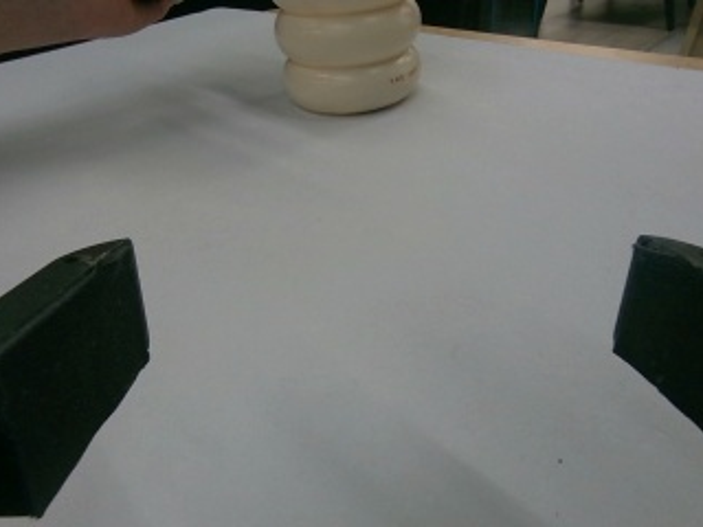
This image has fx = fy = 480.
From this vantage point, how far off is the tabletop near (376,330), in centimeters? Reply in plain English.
Measured from the camera, the tabletop near (376,330) is 17.6cm away.

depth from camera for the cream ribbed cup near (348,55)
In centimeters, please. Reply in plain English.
The depth of the cream ribbed cup near (348,55) is 30.9cm.

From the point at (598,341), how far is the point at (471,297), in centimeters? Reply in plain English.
A string stretched from the point at (598,341) to the point at (471,297) would measure 4.6cm.

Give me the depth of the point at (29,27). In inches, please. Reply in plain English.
The z-distance from the camera to the point at (29,27) is 11.1in.

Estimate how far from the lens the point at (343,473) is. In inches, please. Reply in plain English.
The range from the camera to the point at (343,473) is 5.3in.

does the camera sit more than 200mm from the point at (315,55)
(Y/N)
Y

